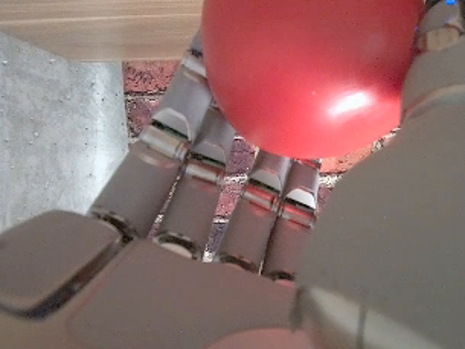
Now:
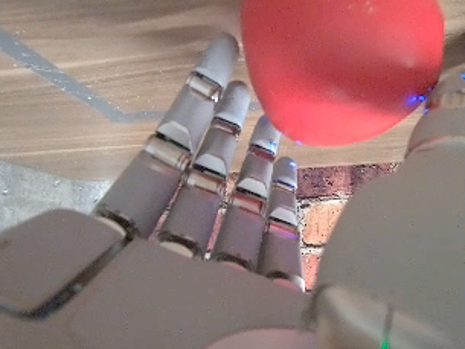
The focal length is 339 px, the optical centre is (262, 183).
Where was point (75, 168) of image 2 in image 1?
[69, 44]
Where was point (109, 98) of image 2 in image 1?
out of view
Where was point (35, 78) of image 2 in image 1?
out of view
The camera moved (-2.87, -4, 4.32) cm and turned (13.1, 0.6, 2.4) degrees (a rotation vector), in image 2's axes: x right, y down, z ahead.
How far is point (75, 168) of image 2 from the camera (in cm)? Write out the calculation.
Match in image 1: (69, 44)
Lens distortion: small, but non-square pixels can throw off triangulation
Estimated depth ≈ 49.0 cm
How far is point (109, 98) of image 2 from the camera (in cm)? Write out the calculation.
Match in image 1: out of view, so can't triangulate
Estimated depth ≈ 26.9 cm
